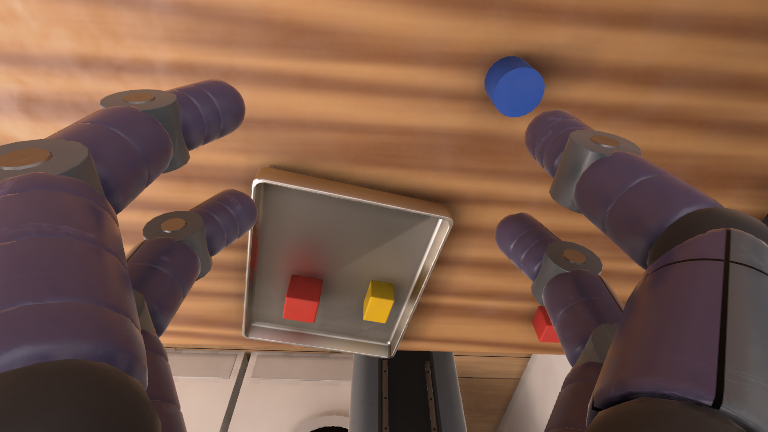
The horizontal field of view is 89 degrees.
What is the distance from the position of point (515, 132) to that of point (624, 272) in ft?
0.730

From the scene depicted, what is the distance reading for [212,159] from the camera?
0.342 metres

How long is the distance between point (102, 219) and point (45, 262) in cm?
1.9

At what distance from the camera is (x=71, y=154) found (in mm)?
80

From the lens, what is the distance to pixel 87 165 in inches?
3.14

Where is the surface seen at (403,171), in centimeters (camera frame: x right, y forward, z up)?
(1.7, 35.0, 4.0)

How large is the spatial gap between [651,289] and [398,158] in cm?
28.5

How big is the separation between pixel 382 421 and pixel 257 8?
73.5 cm

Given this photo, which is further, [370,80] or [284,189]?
[284,189]

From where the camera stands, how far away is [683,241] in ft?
0.264

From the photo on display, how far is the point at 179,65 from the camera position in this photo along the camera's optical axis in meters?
0.295

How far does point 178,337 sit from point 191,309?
0.197 feet

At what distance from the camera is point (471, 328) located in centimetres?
48.0

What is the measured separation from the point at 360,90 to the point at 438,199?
124 millimetres

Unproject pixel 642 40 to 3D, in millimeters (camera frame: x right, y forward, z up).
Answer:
(190, 287, 129)

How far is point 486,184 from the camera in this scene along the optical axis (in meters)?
0.359

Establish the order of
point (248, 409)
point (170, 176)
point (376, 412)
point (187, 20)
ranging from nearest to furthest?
point (187, 20) → point (170, 176) → point (376, 412) → point (248, 409)

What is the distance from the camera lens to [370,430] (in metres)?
0.745

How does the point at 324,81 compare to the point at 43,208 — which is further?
the point at 324,81

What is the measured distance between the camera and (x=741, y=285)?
0.199ft

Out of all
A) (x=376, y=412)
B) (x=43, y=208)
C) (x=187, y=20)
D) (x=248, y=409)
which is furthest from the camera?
(x=248, y=409)

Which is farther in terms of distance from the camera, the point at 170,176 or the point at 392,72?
the point at 170,176

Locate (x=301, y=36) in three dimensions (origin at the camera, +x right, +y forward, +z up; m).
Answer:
(-0.060, 0.284, 0.130)
